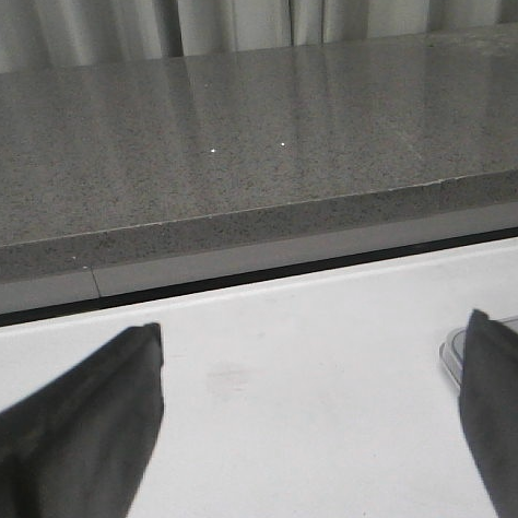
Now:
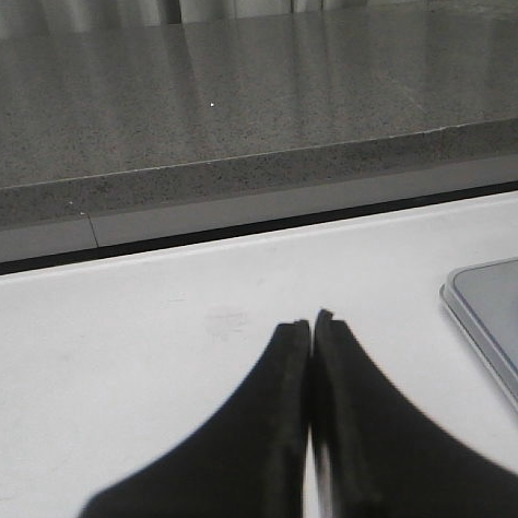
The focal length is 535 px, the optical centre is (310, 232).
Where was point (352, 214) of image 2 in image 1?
[352, 262]
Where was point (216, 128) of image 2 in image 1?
[218, 178]
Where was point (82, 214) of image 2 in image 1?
[85, 268]
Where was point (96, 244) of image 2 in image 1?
[98, 294]
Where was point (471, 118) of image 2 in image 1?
[469, 169]
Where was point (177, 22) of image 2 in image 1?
[179, 55]
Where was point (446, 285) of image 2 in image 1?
[445, 346]
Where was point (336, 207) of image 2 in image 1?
[336, 255]
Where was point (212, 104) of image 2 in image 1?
[213, 150]
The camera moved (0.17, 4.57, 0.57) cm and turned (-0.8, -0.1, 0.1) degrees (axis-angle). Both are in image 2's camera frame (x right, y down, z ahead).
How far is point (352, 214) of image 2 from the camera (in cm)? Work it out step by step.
Match in image 1: (352, 262)
Lens distortion: small
Without the rotation = (352, 262) rotated by (0.8, 0.1, -0.1) degrees = (353, 254)
Disparity in y = 254 - 214 = 40 px
Pixels from centre = 254 - 232 = 22 px
Depth = (focal length · move down - pixels from centre · move ahead) / disparity = (535 · 4.57 - 22 · 0.57) / 40 = (2444.95 - 12.54) / 40 = 2432.41 / 40 = 60.8 cm
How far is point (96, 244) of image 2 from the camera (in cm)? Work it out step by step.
Match in image 1: (98, 294)
Lens distortion: small
Without the rotation = (98, 294) rotated by (0.8, 0.1, -0.1) degrees = (100, 287)
Disparity in y = 287 - 244 = 43 px
Pixels from centre = 287 - 232 = 55 px
Depth = (focal length · move down - pixels from centre · move ahead) / disparity = (535 · 4.57 - 55 · 0.57) / 43 = (2444.95 - 31.35) / 43 = 2413.6 / 43 = 56.1 cm
